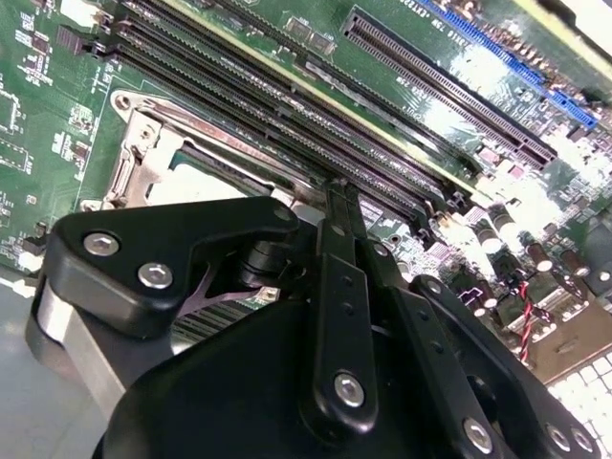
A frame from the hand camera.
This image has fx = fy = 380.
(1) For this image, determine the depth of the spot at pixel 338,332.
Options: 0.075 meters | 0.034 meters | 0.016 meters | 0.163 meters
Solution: 0.075 meters
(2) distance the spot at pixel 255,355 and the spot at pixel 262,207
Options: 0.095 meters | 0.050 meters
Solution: 0.050 meters
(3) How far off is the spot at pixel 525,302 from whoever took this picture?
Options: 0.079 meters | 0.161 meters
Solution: 0.161 meters
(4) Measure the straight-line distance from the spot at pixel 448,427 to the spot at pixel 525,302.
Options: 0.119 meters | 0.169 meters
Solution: 0.119 meters
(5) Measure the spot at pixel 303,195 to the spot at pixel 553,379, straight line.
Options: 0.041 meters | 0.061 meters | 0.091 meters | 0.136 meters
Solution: 0.136 meters
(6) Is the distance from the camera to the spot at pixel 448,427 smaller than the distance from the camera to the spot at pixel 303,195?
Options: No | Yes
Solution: Yes
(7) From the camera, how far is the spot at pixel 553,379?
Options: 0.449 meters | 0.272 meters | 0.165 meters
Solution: 0.165 meters
